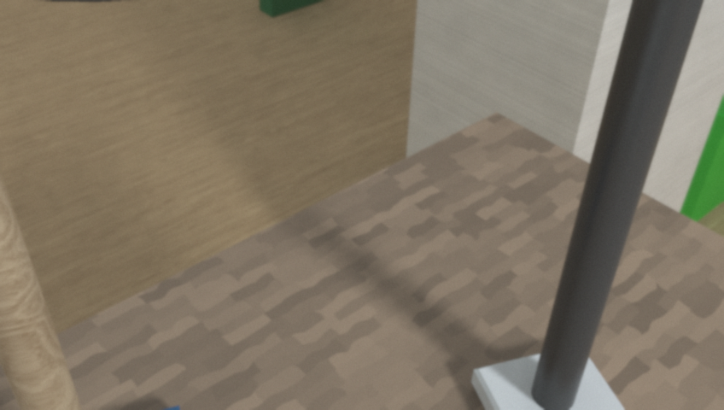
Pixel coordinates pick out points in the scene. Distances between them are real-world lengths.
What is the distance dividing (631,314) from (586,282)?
155 millimetres

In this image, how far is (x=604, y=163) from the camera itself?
0.302 metres

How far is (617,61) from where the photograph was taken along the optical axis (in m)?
0.283

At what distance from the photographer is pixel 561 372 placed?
1.242 feet

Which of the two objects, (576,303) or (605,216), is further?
(576,303)

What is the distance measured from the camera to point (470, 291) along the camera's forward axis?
48.7 cm

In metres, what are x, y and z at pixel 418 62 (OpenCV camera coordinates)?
(0.084, -0.209, 1.117)

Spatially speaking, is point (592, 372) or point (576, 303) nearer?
point (576, 303)

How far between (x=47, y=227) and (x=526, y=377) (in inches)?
69.28

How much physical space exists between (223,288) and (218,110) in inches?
77.28

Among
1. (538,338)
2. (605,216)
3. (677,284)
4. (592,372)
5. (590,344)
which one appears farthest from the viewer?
(677,284)

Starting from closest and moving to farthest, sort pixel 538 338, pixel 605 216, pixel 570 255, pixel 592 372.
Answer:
pixel 605 216 → pixel 570 255 → pixel 592 372 → pixel 538 338

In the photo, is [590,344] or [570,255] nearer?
[570,255]

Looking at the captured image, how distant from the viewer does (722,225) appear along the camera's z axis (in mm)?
1997

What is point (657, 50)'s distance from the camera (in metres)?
0.267

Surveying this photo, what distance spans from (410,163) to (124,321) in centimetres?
24.8

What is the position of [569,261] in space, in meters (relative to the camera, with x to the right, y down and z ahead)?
(0.094, 0.026, 0.342)

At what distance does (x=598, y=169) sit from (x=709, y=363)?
0.677ft

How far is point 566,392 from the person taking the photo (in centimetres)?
38.8

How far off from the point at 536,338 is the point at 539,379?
6.6cm

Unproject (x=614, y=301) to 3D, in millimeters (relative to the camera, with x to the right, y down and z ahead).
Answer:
(161, 61, 483)

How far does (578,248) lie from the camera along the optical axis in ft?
1.093

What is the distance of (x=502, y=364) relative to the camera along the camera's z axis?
1.387 feet
